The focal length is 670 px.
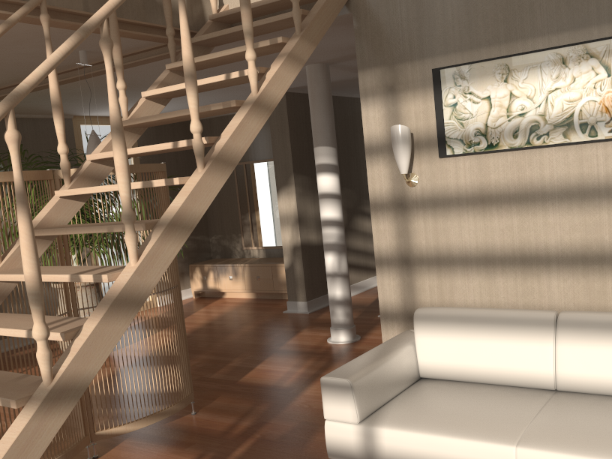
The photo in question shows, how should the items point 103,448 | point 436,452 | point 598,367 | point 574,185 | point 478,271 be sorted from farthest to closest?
point 103,448
point 478,271
point 574,185
point 598,367
point 436,452

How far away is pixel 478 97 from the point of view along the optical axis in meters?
3.53

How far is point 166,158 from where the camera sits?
8.79 m

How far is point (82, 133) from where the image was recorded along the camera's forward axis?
778 cm

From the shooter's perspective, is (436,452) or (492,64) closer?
(436,452)

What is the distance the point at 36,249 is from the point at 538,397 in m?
2.15

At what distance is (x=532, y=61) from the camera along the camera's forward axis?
11.0ft

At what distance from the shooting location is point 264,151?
8.64m

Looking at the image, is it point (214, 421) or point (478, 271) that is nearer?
point (478, 271)

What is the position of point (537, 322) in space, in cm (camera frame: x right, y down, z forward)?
(108, 43, 306)

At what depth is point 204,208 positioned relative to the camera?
9.36 ft

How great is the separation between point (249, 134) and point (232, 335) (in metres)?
3.73

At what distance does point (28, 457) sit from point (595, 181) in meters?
2.74

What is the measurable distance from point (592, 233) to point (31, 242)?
8.44 feet

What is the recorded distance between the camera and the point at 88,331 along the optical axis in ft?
7.81

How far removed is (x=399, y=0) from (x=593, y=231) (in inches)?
64.9

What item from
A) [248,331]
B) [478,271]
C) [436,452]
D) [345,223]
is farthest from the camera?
[345,223]

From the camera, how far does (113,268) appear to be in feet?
8.94

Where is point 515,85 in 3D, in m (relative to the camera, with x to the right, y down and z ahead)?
(1.08, -0.74, 3.40)

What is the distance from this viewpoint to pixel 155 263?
8.61 ft

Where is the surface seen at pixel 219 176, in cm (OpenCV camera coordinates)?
(-38, -23, 294)

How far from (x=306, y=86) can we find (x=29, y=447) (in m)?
5.38

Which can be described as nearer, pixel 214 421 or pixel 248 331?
pixel 214 421
